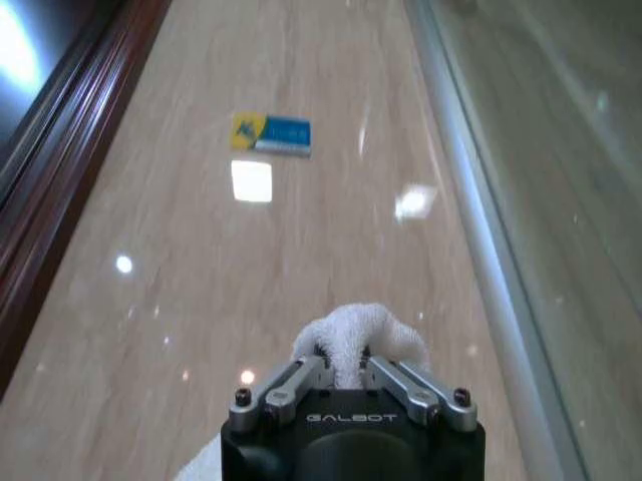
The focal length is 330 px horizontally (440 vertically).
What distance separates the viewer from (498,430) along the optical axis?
339mm

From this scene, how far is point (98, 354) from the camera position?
32.2 cm

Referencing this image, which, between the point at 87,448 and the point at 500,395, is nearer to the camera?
the point at 87,448

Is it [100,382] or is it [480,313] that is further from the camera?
[480,313]

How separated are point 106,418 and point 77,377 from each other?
1.78 inches

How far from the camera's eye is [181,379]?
1.051ft

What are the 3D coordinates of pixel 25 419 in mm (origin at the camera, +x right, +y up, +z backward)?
(-264, -115, -290)

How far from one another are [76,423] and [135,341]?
69 millimetres

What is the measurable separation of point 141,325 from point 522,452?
403 mm

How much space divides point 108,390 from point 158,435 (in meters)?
0.061

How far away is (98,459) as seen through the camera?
0.928ft

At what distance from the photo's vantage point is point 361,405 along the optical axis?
0.145 meters

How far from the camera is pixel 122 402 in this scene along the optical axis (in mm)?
305

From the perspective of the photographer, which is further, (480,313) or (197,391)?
(480,313)

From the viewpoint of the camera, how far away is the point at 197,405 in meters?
0.312

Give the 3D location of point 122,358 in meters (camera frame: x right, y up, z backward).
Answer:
(-0.197, -0.083, -0.322)

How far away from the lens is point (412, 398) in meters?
0.138

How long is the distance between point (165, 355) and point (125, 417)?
5.1 centimetres

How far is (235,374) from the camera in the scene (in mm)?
329

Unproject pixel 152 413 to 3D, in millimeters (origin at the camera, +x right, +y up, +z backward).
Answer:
(-158, -117, -303)

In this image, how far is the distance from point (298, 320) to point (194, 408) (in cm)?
12.2
